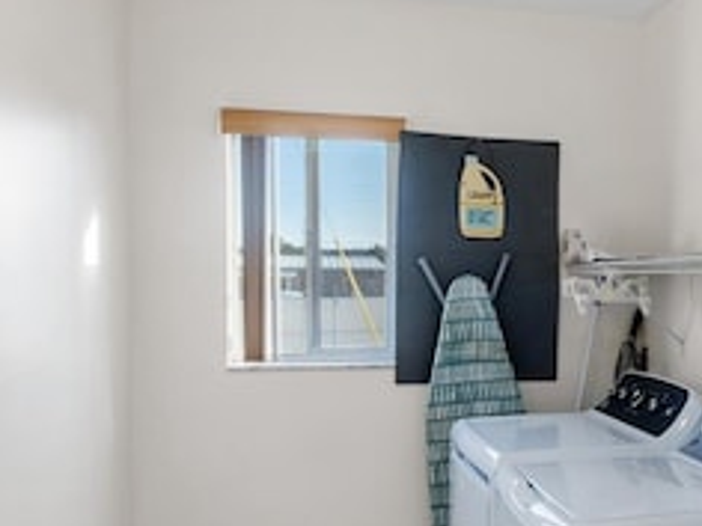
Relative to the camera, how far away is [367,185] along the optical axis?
3091 millimetres

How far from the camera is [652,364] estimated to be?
2834 mm

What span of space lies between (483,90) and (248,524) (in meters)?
1.72

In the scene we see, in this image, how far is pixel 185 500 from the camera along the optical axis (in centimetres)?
295

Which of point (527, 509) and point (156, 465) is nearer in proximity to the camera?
point (527, 509)

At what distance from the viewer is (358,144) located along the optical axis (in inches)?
121

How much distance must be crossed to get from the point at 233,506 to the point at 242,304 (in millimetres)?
687

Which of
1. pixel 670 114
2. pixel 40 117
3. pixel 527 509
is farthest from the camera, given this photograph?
pixel 670 114

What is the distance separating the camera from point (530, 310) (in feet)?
9.65

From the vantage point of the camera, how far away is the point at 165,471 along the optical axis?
2955 millimetres

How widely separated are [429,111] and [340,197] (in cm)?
45

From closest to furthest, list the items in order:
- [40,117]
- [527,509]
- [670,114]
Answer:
[527,509] < [40,117] < [670,114]

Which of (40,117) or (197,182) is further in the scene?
(197,182)

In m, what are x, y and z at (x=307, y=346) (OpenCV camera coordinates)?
(-0.13, 0.30, 3.12)

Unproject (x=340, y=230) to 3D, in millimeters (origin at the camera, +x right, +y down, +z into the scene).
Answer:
(-14, -117, 3110)

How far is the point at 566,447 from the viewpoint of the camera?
7.06 ft

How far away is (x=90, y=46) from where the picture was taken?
2.51 meters

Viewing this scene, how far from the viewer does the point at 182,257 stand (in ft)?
9.77

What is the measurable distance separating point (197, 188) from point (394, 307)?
75 cm

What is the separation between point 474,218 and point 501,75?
1.77 feet

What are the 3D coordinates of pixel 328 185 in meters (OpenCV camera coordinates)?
(-0.05, -0.28, 3.10)

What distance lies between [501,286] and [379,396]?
580 mm

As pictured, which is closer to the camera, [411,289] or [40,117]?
[40,117]
